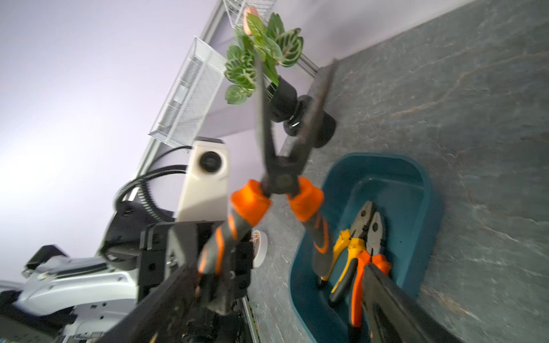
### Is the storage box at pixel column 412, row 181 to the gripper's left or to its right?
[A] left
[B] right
B

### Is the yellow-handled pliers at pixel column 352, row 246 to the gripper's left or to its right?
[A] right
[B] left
A

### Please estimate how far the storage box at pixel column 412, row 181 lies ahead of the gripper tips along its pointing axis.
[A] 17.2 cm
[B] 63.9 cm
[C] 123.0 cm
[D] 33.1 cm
A

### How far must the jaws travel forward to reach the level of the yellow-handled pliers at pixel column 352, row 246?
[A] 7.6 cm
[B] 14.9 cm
B

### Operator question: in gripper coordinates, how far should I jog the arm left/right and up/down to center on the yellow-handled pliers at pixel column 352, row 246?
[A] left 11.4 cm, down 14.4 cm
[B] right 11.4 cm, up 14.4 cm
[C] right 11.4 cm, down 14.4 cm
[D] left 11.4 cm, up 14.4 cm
C

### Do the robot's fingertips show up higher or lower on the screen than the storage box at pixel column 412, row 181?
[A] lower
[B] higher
A

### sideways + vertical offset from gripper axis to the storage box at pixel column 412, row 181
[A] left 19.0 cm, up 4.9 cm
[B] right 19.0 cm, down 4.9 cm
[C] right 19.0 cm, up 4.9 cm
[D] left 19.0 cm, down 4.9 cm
B

